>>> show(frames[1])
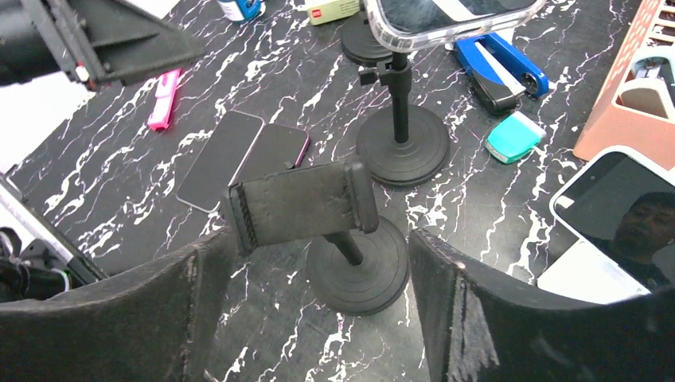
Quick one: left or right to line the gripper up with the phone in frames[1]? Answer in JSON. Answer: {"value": "left"}
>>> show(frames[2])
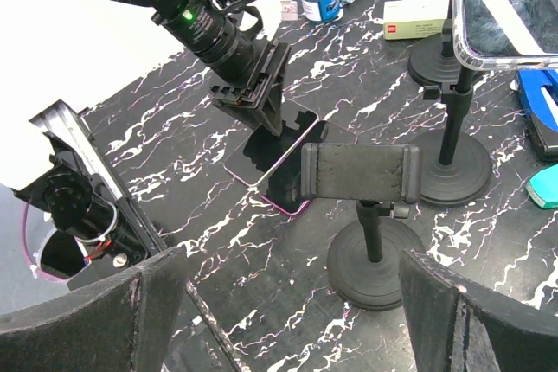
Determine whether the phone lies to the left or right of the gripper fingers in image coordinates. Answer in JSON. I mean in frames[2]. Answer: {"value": "right"}
